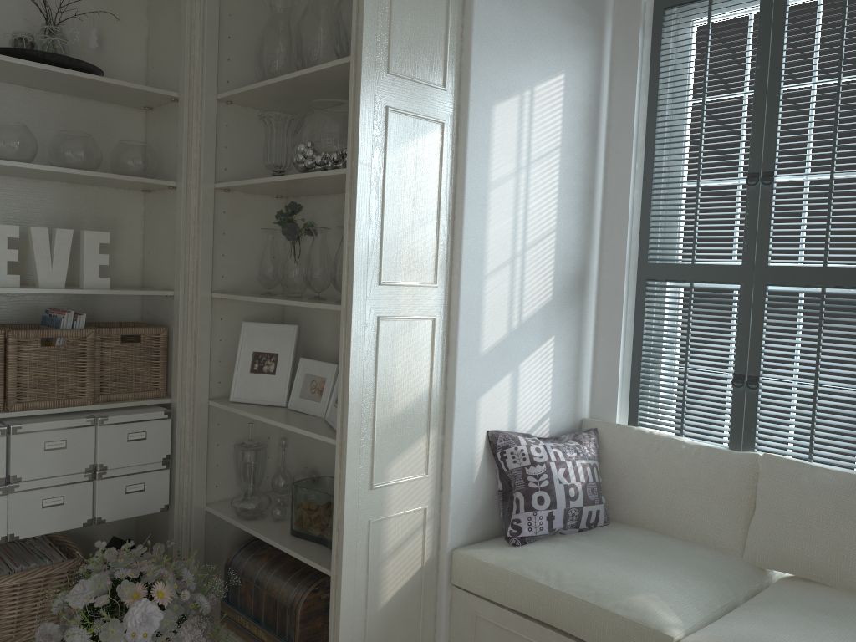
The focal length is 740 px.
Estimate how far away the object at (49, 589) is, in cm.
266.9
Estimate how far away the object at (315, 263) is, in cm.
260.6
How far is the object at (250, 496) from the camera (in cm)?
273.6
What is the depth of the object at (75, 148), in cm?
263.4
